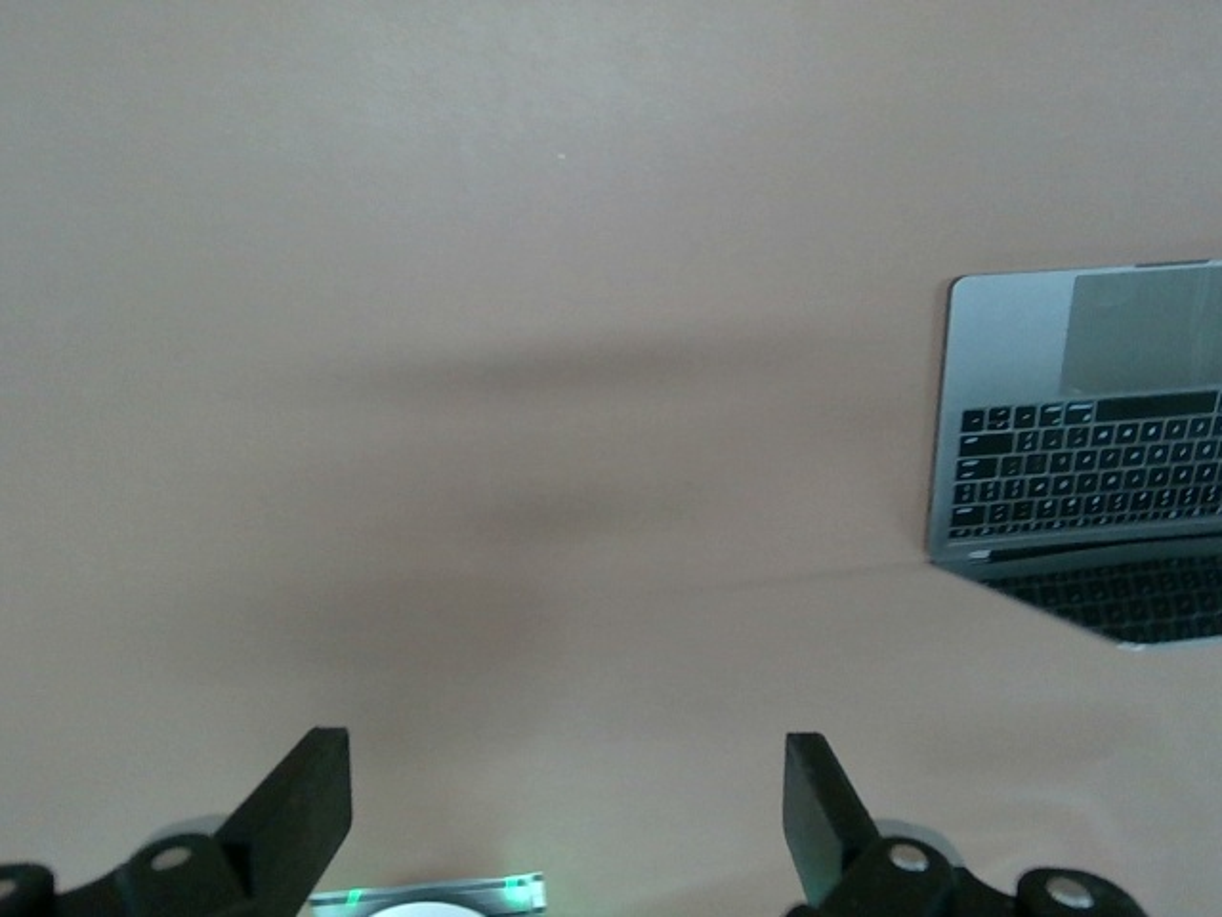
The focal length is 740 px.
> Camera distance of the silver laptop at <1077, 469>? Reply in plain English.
Maybe 54.3 cm.
